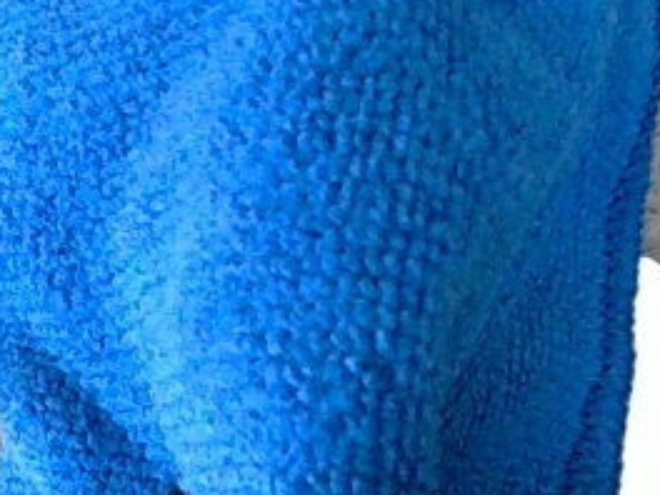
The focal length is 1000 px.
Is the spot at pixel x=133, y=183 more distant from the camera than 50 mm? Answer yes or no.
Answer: Yes.
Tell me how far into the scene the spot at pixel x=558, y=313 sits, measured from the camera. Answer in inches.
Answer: ~4.7 in.
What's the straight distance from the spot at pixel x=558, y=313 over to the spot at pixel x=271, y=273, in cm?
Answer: ~5.6 cm.
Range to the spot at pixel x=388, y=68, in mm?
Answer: ~81 mm.
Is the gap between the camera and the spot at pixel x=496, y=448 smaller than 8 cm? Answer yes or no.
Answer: No.
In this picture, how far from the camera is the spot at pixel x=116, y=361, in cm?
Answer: ~9.7 cm.
